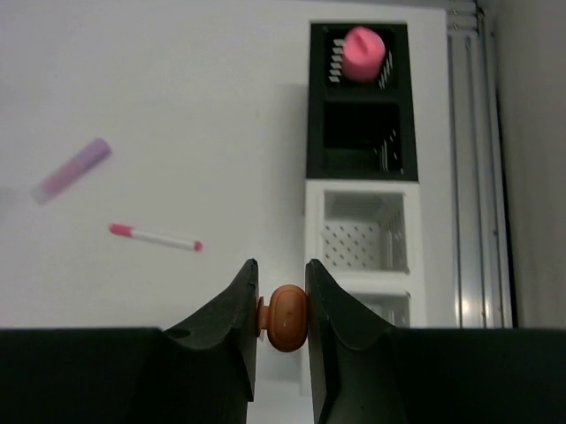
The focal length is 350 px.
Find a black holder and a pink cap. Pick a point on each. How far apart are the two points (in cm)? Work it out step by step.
Black holder: at (360, 121), depth ≈ 38.2 cm
Pink cap: at (364, 46), depth ≈ 33.7 cm
Gap in the image plane ≈ 6.1 cm
Depth gap = 38.2 - 33.7 = 4.5 cm
Distance = sqrt(gap in the image plane^2 + depth gap^2) = sqrt(6.1^2 + 4.5^2) = 7.6 cm
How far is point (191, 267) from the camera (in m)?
0.438
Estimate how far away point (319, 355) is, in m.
0.096
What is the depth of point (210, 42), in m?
0.530
